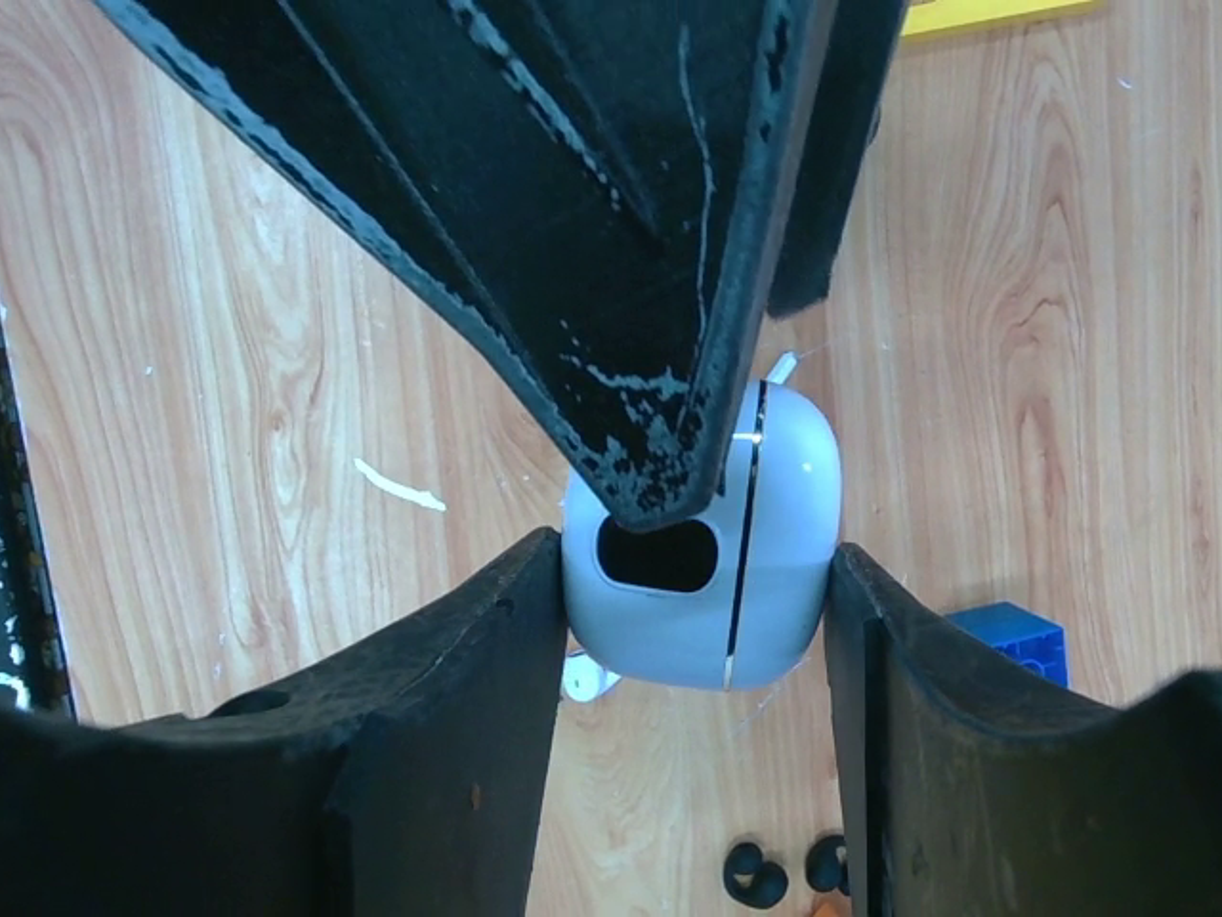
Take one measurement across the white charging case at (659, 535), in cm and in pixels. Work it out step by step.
Physical span ≈ 4.3 cm
Opposite edges: (562, 535), (837, 535)
Apparent span = 837 − 562 = 275 px
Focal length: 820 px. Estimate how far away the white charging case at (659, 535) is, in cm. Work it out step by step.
Distance = focal length × physical span / apparent span = 820 × 4.3 / 275 = 12.8 cm
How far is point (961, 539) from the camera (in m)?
0.34
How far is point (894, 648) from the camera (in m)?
0.09
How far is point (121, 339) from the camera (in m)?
0.26
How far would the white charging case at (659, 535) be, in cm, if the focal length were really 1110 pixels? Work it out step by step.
Distance = focal length × physical span / apparent span = 1110 × 4.3 / 275 = 17.4 cm
